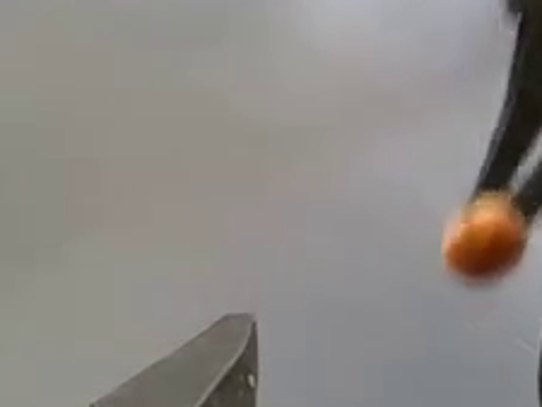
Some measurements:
### Tell me the distance between the camera and the spot at (x=266, y=66). Measure in millimeters. A rough figure will do.
about 369 millimetres

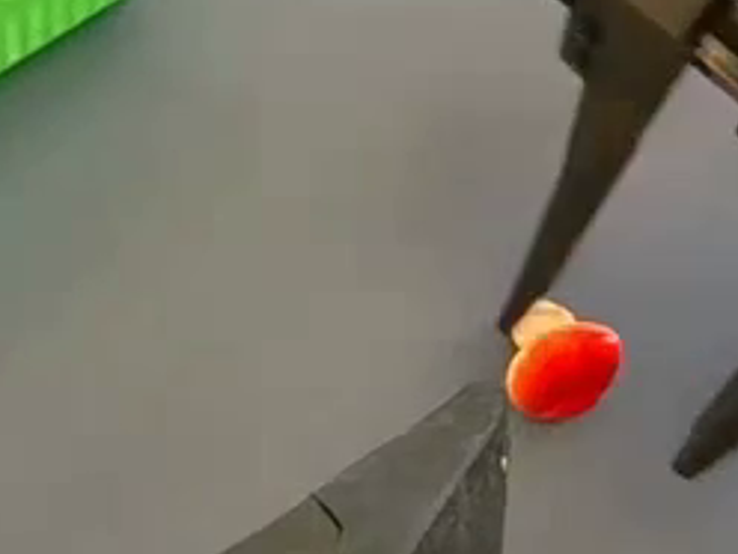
### Tell me the distance between the camera and the spot at (x=72, y=78). Measure in millimeters. A rough figure will do.
about 273 millimetres

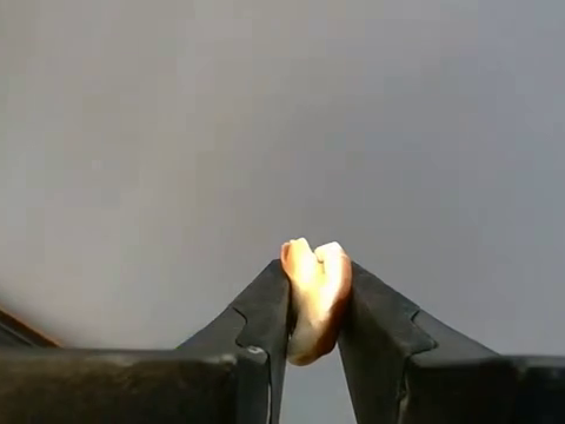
### Tell me the distance between the camera and the spot at (x=483, y=131). Measure in millimeters. A rough figure will do.
about 157 millimetres

